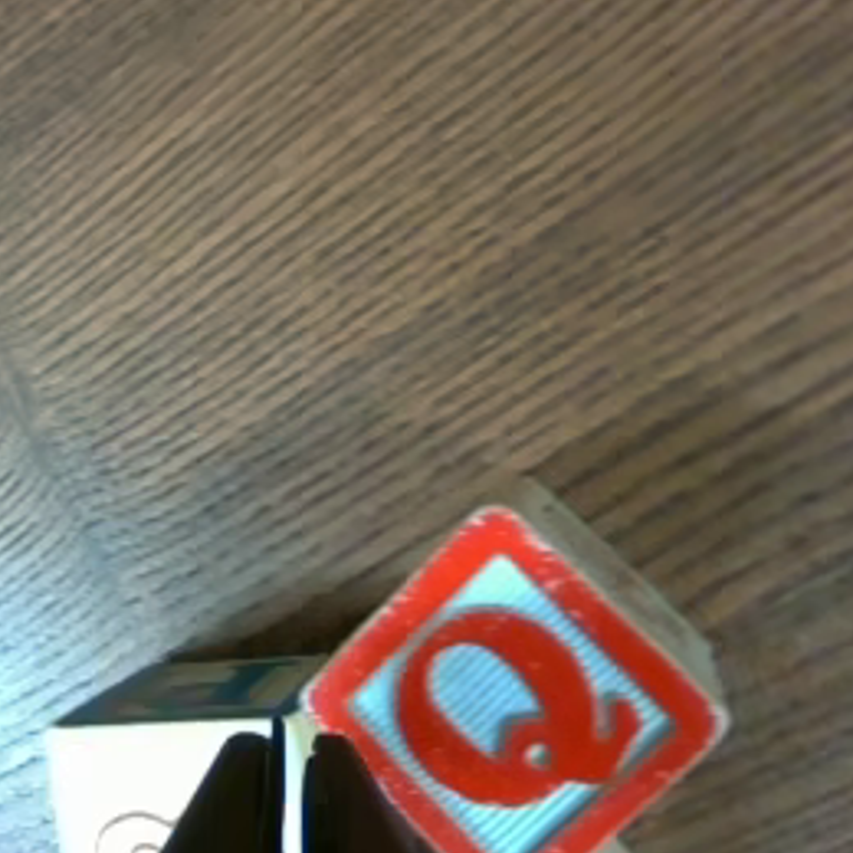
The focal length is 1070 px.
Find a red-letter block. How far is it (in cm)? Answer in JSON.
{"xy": [523, 703], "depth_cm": 10.1}
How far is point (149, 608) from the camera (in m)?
0.145
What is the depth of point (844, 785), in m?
0.120
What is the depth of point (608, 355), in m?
0.127
